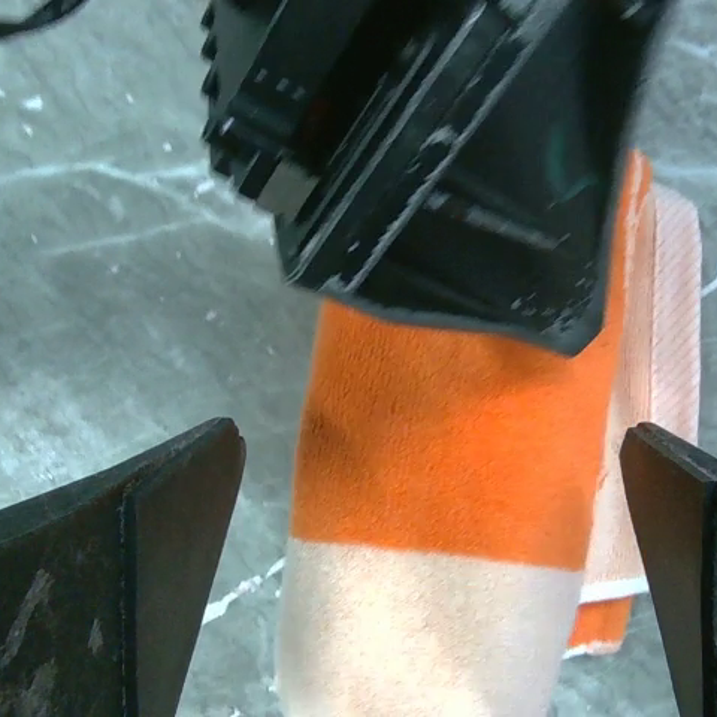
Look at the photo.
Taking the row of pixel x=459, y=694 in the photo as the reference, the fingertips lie above it.
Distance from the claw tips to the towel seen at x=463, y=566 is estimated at 4 centimetres.
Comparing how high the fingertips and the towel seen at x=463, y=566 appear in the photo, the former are higher.
